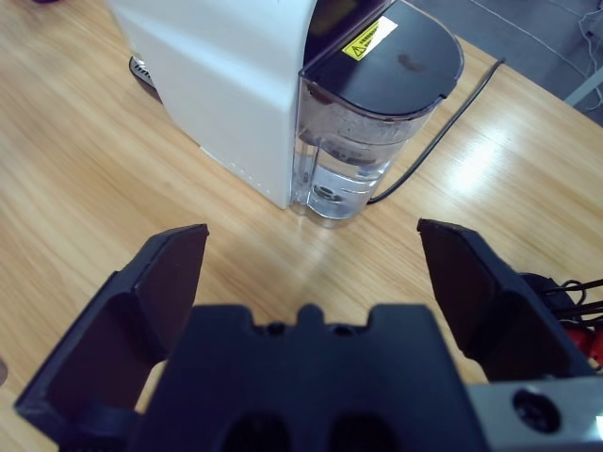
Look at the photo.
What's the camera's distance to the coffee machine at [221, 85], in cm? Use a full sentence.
Measured from the camera, the coffee machine at [221, 85] is 19.4 centimetres away.

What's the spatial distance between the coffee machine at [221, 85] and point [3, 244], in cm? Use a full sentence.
In the real scene, the coffee machine at [221, 85] and point [3, 244] are separated by 27.0 centimetres, point to point.

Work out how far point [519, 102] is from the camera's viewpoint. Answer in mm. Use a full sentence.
The depth of point [519, 102] is 402 millimetres.

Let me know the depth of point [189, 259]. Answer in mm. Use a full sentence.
From the lens, point [189, 259] is about 103 millimetres away.

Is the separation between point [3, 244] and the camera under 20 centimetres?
no

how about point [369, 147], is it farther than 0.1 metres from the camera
yes

